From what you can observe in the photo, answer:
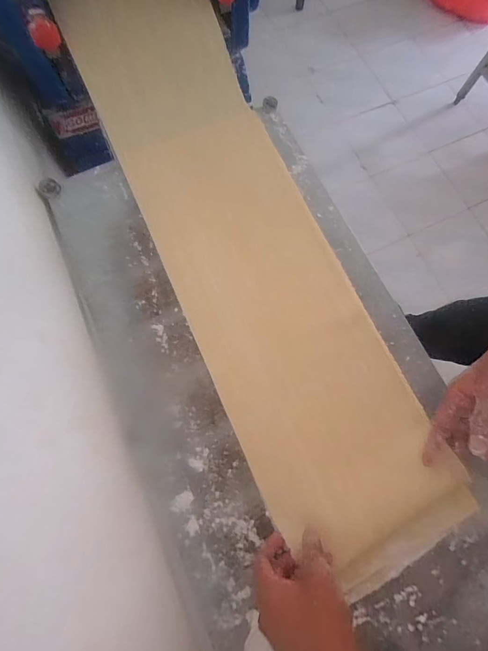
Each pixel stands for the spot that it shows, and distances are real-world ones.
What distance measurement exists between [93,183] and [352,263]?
0.40m

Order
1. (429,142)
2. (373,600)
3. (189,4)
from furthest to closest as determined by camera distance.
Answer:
(429,142) → (189,4) → (373,600)

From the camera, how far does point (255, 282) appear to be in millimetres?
496

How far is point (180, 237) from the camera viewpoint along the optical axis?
0.51 meters

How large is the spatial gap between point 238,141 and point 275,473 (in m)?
0.48

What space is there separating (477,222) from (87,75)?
150.6 centimetres

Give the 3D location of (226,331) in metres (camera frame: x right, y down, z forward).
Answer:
(-0.023, 0.005, 0.479)

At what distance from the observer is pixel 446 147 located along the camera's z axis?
1.43 m

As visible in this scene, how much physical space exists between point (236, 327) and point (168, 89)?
1.267 ft

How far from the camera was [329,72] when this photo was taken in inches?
59.18

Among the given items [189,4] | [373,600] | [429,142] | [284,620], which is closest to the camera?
[284,620]

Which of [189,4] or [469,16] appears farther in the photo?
[469,16]

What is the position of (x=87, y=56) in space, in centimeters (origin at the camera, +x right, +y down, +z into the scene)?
(-22.6, -38.9, 47.4)

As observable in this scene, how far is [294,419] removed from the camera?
460 mm

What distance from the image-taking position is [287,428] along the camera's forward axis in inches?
17.99

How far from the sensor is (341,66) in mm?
1504

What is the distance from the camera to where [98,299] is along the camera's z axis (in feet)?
1.61

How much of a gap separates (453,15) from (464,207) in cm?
113.3

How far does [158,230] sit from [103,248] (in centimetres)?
8.1

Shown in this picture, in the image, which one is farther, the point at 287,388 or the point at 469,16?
the point at 469,16

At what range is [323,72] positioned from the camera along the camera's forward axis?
150.3cm

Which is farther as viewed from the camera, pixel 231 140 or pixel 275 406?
pixel 231 140

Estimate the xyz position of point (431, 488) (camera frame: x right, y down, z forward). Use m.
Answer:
(0.218, 0.186, 0.412)
